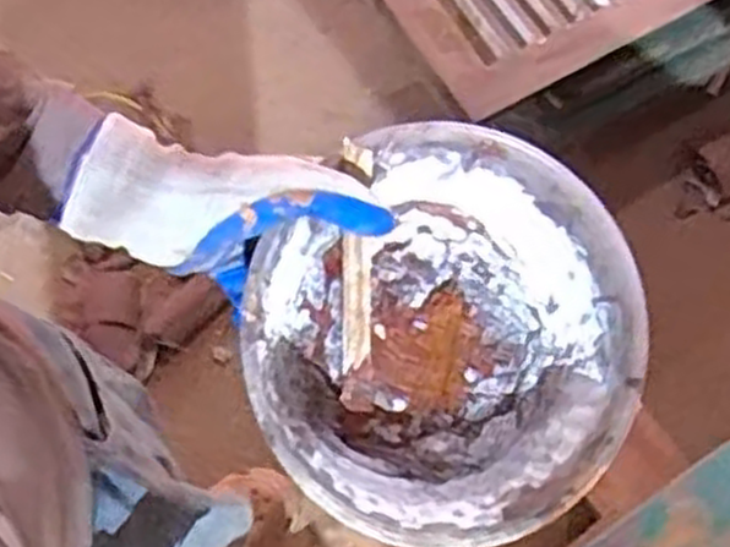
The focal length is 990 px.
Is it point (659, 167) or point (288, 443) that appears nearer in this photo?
point (288, 443)

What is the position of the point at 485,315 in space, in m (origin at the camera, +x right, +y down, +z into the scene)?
(0.070, 0.024, 0.570)

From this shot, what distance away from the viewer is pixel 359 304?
531mm

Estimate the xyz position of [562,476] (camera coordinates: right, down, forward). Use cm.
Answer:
(10.3, 10.6, 51.6)

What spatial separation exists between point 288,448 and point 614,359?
0.182m

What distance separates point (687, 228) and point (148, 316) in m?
0.790

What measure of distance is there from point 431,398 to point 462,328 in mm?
44

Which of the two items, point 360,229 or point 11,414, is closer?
point 11,414

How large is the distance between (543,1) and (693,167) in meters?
0.361

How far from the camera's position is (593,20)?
1.279m

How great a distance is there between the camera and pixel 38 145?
0.452 m

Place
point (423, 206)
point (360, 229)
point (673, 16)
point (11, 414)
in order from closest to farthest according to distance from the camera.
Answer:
1. point (11, 414)
2. point (360, 229)
3. point (423, 206)
4. point (673, 16)

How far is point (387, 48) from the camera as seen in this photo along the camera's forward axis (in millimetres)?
1642

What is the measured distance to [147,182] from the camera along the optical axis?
46.1cm

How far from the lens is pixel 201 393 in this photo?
1.369 m

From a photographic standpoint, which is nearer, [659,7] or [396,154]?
[396,154]

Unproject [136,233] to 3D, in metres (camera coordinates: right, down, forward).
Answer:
(-0.110, -0.020, 0.477)

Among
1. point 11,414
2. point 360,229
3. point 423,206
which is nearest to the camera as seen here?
point 11,414

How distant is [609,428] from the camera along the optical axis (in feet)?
1.690

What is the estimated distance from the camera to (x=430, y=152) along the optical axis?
52.8 centimetres

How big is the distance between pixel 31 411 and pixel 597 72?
98.6 centimetres

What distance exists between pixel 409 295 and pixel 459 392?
62 mm

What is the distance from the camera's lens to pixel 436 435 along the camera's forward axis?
555 millimetres
